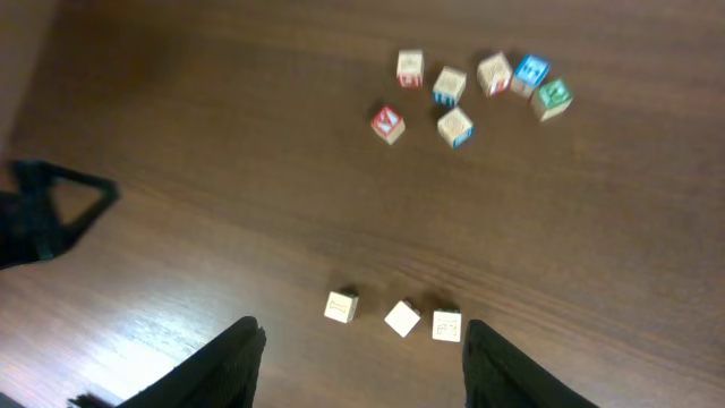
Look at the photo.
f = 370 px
Question: Would a rightward swipe starting at the green block @ (x=555, y=94), as seen by the camera, head toward the cube @ (x=403, y=316)?
Answer: no

Question: Sweeping your eyes right to left across the picture, which one do you see second, the cube @ (x=403, y=316) or the green block @ (x=555, y=94)?
Answer: the cube

Question: If the photo were flipped upside down, which of the green block @ (x=555, y=94) or the cube @ (x=403, y=316) would end up nearer the bottom edge?
Answer: the green block

